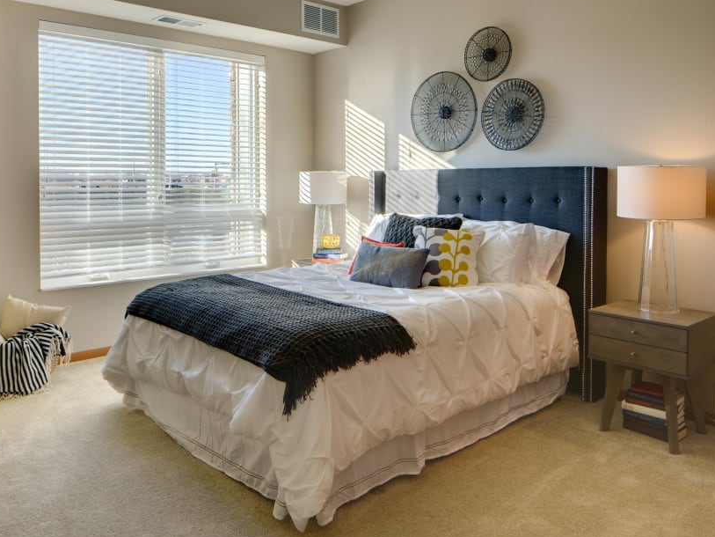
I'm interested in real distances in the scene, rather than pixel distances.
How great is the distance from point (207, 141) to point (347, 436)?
127 inches

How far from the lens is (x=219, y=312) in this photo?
9.03ft

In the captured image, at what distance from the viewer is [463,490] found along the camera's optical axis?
256 centimetres

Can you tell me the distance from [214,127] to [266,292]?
2.26 meters

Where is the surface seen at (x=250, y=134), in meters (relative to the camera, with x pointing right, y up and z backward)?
(-0.87, 1.09, -5.17)

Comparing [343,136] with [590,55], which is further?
[343,136]

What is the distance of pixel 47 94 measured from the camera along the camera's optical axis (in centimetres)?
404

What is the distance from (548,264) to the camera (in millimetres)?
3586

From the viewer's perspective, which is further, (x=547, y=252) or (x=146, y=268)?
(x=146, y=268)

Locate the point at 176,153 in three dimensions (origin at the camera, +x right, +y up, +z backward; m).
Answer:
(-1.35, 0.85, -4.72)

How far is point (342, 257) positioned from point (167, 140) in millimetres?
1569

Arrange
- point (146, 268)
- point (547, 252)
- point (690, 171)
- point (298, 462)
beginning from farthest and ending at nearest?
point (146, 268) → point (547, 252) → point (690, 171) → point (298, 462)

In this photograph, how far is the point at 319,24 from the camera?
491 cm

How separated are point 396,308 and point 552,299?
1.09 m

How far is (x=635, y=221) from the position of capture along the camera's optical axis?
351 centimetres

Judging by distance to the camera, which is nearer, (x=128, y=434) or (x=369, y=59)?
(x=128, y=434)

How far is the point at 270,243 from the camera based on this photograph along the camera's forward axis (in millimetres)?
5366

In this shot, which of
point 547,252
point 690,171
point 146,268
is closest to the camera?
point 690,171

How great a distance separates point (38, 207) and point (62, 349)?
930 mm

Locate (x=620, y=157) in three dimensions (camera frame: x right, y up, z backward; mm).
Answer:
(1449, 614, -3551)

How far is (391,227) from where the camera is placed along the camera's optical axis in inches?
155

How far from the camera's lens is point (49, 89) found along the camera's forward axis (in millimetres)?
4052

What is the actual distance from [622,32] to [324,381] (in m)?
2.59
